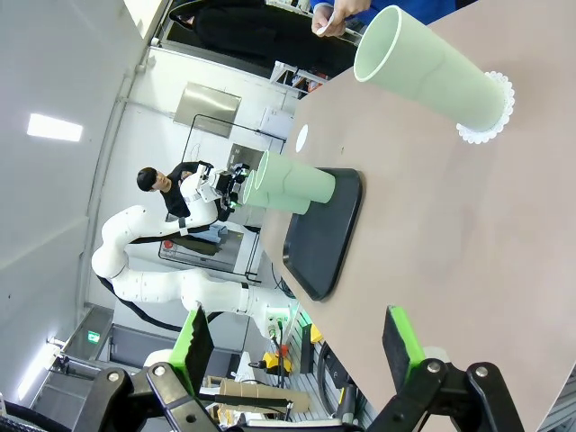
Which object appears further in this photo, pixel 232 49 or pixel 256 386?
pixel 232 49

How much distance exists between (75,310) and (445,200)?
15.917 feet

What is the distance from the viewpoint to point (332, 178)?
0.688 meters

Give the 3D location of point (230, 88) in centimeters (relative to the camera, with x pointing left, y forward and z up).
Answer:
(81.9, 410.5, 186.4)

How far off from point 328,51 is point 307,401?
7.698ft

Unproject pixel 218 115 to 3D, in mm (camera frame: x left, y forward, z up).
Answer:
(977, 4125, 1481)

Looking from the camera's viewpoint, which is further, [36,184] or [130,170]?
[130,170]

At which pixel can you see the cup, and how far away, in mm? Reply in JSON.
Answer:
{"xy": [432, 67], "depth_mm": 253}

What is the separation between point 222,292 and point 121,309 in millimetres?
3949

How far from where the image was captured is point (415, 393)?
81 mm

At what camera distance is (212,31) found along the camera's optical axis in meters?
2.079

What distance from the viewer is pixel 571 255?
194mm

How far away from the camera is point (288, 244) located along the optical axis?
877mm

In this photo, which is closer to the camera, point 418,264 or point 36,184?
point 418,264

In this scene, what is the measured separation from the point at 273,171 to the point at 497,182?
429mm

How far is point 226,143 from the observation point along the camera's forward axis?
4.234m

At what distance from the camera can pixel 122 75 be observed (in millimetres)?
3283

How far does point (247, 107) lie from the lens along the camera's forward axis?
421.3 centimetres
